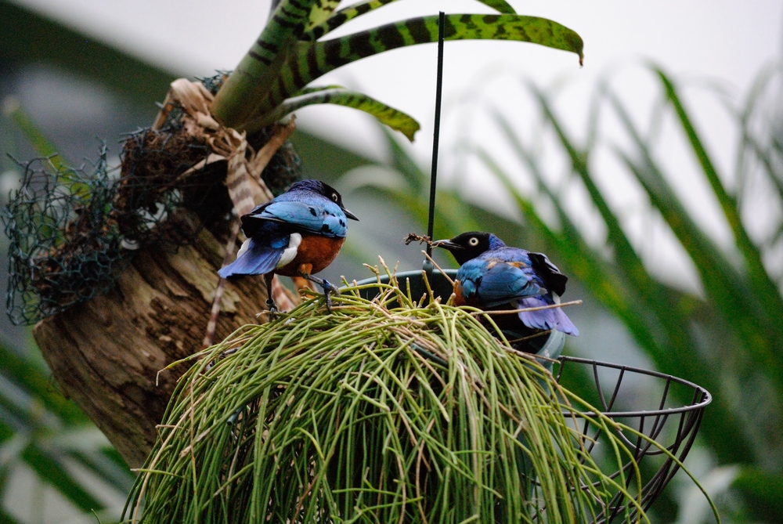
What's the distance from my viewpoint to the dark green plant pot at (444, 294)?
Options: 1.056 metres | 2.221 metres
1.056 metres
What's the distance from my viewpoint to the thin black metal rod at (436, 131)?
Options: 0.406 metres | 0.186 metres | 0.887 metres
0.887 metres
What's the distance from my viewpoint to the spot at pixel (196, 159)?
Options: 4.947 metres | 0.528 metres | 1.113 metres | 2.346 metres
1.113 metres
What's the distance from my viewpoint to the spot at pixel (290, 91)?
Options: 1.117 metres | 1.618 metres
1.117 metres
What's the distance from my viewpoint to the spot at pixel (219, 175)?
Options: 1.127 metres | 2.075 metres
1.127 metres
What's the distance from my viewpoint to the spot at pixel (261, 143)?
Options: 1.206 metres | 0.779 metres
1.206 metres
